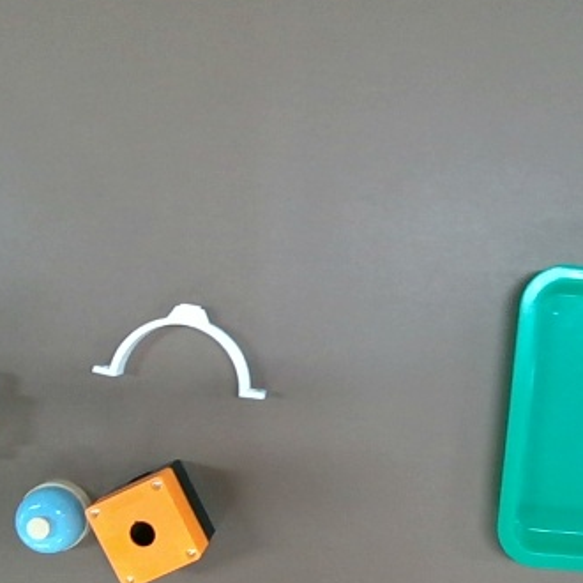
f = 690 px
Input: Assuming grippers parked at each side edge of the image and the closer one picks things up, will the right gripper pick up the orange box at <151, 527>?
A. yes B. no
Output: B
Input: If the two vertical halves of the frame changed places, would the orange box at <151, 527> be found to the left of the centre line?
A. no B. yes
Output: A
